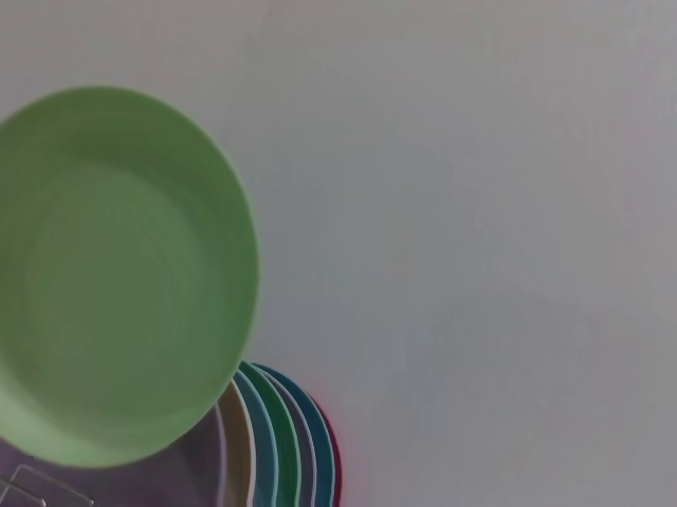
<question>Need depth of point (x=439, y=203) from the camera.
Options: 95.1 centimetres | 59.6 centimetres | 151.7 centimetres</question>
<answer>59.6 centimetres</answer>
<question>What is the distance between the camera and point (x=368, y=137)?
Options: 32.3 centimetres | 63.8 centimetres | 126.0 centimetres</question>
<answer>63.8 centimetres</answer>
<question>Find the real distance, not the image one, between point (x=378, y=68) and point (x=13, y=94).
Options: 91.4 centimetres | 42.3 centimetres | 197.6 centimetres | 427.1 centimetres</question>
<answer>42.3 centimetres</answer>
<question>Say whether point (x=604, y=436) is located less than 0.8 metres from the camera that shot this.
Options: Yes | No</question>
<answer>Yes</answer>
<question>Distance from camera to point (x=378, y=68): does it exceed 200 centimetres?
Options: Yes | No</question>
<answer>No</answer>
